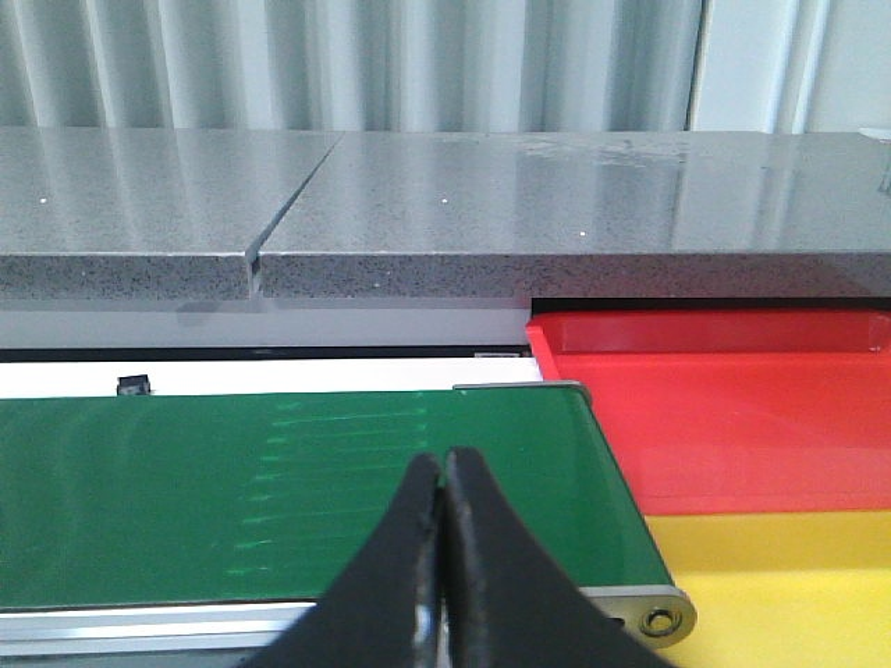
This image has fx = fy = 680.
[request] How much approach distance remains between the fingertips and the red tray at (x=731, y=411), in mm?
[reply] ~341 mm.
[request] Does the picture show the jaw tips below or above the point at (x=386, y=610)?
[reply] Above.
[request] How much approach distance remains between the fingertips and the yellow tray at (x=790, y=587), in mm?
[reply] ~178 mm.
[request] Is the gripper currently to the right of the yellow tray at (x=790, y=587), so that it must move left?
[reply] No.
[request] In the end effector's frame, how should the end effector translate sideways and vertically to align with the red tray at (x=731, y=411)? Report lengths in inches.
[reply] Right by 7.9 in / down by 6.5 in.
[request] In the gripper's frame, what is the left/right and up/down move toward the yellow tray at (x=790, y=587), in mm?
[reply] Right by 168 mm / down by 175 mm.
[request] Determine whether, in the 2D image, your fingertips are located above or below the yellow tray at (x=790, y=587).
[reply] Above.
